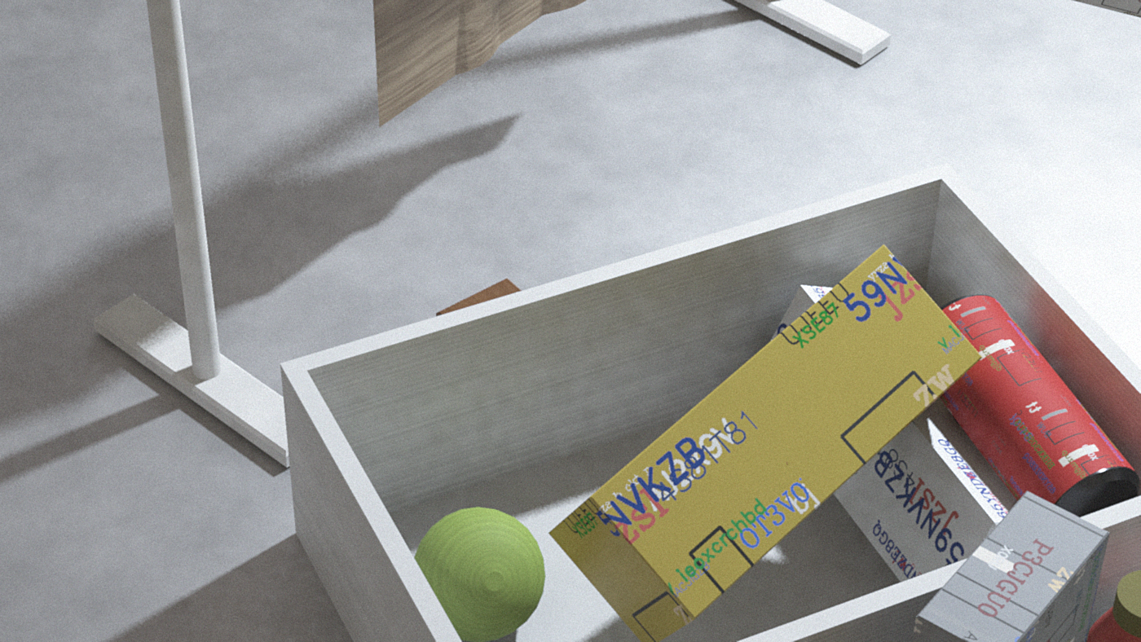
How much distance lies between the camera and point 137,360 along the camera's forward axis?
1385 millimetres

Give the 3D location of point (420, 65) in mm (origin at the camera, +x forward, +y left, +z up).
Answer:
(1397, 85, 144)

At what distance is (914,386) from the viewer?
1.170 metres

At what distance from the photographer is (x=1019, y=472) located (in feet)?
3.896

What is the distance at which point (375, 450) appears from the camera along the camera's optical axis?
1.261 metres

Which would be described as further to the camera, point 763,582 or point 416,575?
point 763,582

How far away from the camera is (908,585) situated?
1104 millimetres

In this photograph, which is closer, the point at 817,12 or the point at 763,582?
the point at 763,582

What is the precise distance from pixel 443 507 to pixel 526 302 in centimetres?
12.8

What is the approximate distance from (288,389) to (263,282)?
0.240m

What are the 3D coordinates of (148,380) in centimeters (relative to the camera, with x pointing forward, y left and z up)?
(137.3, 23.3, -3.3)

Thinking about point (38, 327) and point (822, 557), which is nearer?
point (822, 557)

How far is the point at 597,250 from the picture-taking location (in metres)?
1.459

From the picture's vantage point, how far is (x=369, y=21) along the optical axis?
1.631m

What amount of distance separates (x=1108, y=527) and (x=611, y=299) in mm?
282

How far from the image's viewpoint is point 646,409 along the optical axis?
1.333 metres

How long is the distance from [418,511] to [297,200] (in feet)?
0.897
